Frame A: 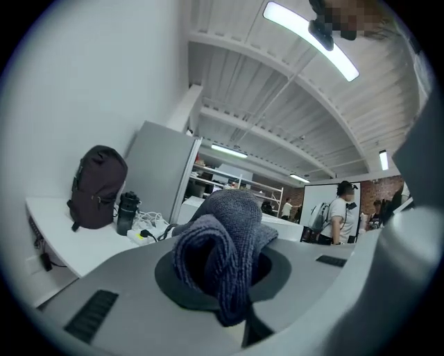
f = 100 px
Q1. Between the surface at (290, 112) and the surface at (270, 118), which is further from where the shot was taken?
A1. surface at (270, 118)

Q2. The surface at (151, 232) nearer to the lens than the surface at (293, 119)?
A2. yes

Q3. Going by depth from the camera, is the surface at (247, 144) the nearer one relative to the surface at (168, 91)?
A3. no

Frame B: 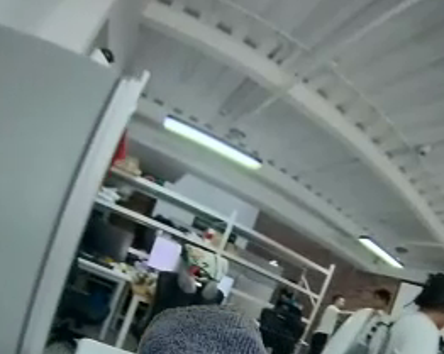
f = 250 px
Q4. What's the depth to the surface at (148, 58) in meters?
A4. 2.73

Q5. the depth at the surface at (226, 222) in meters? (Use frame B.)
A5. 3.54

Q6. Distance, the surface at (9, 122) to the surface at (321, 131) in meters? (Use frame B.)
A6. 2.96

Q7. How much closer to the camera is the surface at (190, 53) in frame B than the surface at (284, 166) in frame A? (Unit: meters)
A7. 1.74

